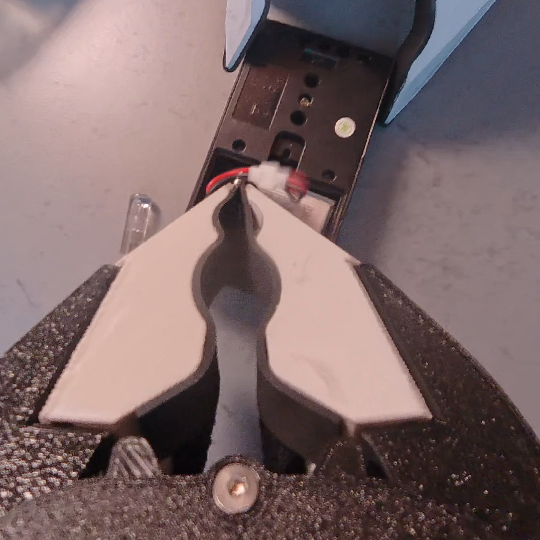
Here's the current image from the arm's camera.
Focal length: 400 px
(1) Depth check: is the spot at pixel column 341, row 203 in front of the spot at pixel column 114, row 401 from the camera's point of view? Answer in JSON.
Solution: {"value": false}
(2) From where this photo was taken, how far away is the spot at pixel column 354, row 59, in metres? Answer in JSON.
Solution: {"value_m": 0.152}
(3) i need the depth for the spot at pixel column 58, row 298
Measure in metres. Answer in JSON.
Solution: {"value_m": 0.167}
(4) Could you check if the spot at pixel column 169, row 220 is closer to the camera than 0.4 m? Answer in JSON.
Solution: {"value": true}
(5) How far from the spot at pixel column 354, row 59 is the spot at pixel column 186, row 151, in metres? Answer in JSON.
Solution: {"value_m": 0.078}
